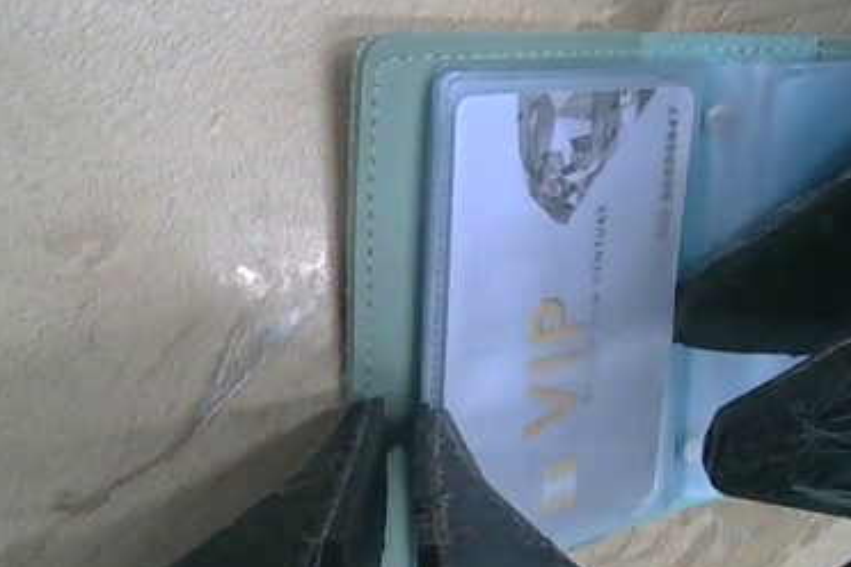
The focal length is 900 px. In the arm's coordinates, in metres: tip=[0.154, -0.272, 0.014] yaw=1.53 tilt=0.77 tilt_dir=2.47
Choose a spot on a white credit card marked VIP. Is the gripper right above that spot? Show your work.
White credit card marked VIP: pixel (563, 177)
Going straight down, the gripper lands at: (378, 411)
Error right in the image ≈ 0.031 m
Error up in the image ≈ 0.039 m
Image right, in the arm's axes = (cos(yaw), sin(yaw)) = (cos(1.53), sin(1.53)) = (0.041, 0.999)
Image up, in the arm's axes = (-sin(yaw), cos(yaw)) = (-0.999, 0.041)
Move = error right * image right + error up * image up = 0.031 * (0.041, 0.999) + 0.039 * (-0.999, 0.041) = (-0.038, 0.033) m
Target = tip + move = (0.154, -0.272) + (-0.038, 0.033) = (0.116, -0.239) m
Length of the move = sqrt((-0.038)^2 + 0.033^2) = 0.050 m
Lined up (within 0.02 m)? 0.050 >= 0.02, so no
